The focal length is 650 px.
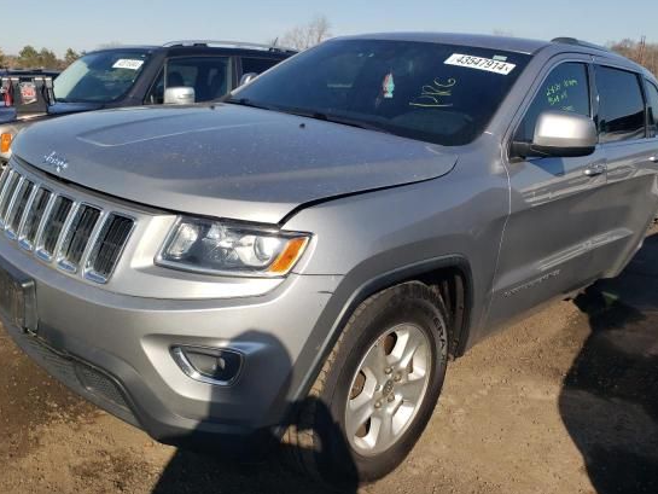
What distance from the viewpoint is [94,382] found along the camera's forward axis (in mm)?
2323

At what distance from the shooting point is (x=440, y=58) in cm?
346

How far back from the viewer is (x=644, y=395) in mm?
3698

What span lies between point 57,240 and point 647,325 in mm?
4080

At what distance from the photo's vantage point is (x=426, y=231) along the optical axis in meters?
2.51

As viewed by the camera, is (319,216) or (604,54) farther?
(604,54)

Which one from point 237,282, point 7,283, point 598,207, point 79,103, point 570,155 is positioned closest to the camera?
point 237,282

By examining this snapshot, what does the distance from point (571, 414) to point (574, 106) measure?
5.47 ft

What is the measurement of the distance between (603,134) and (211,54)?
4.03 meters

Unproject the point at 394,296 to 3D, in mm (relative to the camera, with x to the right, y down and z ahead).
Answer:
(246, 186, 2475)

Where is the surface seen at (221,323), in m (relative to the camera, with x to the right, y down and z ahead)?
(-0.34, 0.24, 2.05)

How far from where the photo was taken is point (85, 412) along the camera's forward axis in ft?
10.2

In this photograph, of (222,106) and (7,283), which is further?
(222,106)

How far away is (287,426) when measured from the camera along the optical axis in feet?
7.44

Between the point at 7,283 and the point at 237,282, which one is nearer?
the point at 237,282

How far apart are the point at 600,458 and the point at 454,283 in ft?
3.60

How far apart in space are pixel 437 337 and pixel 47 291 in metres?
1.58

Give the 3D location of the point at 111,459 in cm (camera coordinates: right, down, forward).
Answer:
(-93, 91, 279)

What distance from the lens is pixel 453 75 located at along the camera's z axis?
3.31m

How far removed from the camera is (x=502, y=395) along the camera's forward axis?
359cm

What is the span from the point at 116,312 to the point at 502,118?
1.91m

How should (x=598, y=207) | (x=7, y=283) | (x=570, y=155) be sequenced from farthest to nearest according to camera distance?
(x=598, y=207) → (x=570, y=155) → (x=7, y=283)

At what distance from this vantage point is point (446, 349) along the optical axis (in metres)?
2.96
